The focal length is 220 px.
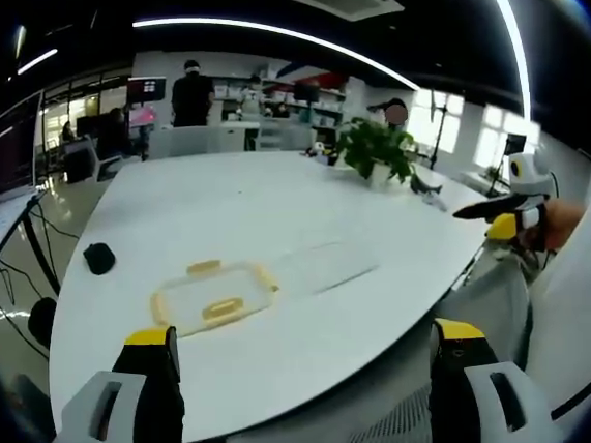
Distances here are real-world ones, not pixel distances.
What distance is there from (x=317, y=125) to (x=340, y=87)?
146.6cm

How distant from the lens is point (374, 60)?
3973mm

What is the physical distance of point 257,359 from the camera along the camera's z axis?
236 mm

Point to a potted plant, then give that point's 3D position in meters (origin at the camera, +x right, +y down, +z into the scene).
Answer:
(376,152), at (0.327, -0.282, 0.824)

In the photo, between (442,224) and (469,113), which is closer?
(442,224)

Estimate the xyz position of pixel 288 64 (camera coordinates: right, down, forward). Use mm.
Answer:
(-228, -4048, 4631)

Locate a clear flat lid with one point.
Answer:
(319, 268)

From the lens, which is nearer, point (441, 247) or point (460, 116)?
point (441, 247)

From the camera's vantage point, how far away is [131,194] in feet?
1.974

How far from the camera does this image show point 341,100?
566.1 cm

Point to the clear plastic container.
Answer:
(213, 295)

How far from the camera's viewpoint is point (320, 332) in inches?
11.18

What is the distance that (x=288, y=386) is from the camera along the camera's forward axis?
0.207m

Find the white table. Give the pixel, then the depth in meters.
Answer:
[277, 199], 0.674 meters

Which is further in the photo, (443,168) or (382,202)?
(443,168)

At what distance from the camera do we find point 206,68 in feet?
12.447

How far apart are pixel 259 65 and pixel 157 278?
18.500ft

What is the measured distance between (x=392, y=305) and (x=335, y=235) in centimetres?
23.2

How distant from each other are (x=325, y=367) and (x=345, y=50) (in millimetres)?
5363

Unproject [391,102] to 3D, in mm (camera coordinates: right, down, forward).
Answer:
(973, -1224, 1864)

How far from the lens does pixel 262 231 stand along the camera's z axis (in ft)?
1.649
